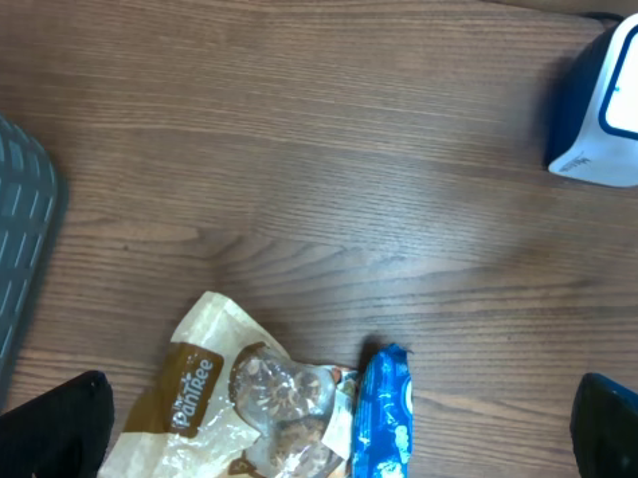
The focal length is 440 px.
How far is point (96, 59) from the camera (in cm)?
39.7
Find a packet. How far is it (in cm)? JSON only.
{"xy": [241, 420], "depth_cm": 34.9}
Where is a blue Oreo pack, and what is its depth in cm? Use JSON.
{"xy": [383, 411], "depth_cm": 35.0}
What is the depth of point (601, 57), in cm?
34.8
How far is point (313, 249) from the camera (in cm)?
39.8
